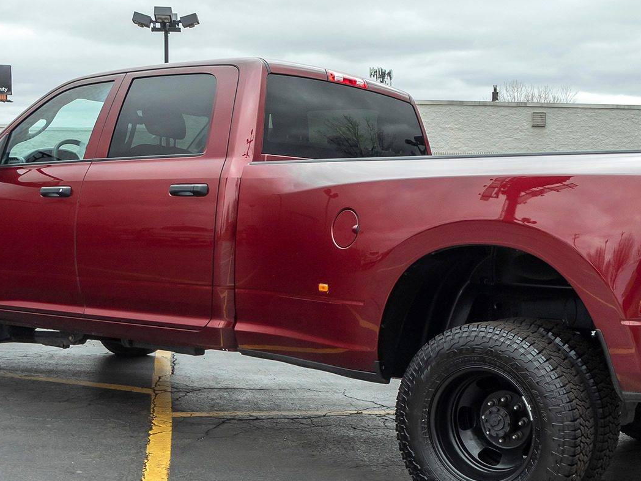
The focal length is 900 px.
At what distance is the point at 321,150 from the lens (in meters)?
4.85

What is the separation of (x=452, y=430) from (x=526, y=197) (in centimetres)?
103

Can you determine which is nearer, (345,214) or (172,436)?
(345,214)

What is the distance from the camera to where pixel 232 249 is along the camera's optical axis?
4363mm

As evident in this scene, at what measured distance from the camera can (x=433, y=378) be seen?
3.54 metres

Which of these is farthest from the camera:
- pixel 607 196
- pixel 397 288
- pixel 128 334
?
pixel 128 334

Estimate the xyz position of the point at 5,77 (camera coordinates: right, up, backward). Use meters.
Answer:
(-22.10, 11.46, -65.55)

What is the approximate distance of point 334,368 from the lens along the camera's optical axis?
410 centimetres

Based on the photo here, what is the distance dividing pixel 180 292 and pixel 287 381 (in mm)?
2232

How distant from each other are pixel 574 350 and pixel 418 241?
0.76m

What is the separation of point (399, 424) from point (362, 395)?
2525 mm

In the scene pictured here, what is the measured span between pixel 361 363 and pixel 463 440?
0.58 meters

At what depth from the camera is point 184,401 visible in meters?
5.81

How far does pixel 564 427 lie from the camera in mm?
3170

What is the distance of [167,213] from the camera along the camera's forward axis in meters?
4.58

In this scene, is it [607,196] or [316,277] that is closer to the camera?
[607,196]

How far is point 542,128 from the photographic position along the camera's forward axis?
31.4 m

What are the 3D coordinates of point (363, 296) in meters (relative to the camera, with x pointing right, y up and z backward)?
(0.18, -0.24, -3.85)

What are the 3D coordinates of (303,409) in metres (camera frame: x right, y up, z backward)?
(-0.10, -1.07, -5.68)

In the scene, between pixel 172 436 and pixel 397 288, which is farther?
pixel 172 436

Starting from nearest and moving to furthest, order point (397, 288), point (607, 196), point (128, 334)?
point (607, 196) → point (397, 288) → point (128, 334)

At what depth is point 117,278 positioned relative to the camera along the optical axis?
4.85 m

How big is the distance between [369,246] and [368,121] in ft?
5.09
